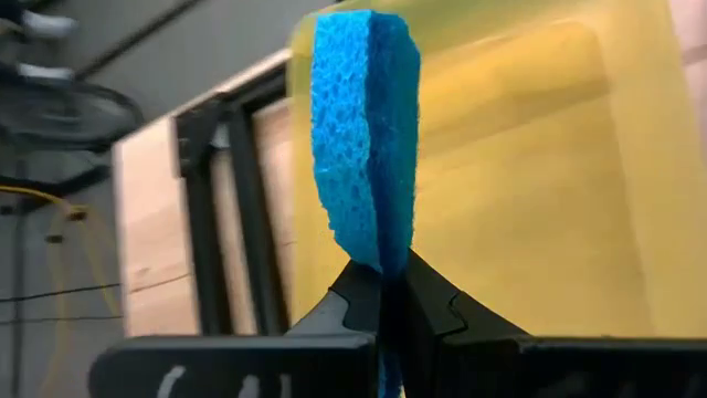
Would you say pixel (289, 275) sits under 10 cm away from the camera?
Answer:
no
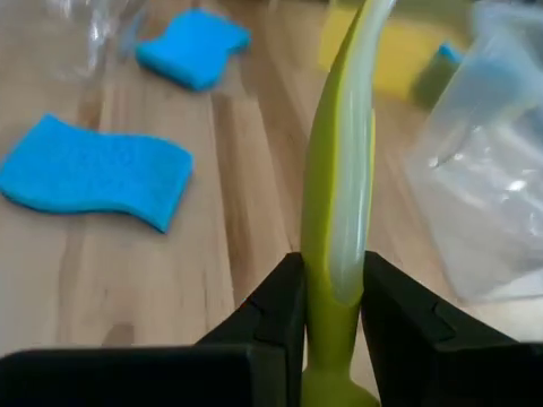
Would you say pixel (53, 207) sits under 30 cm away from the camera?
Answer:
yes
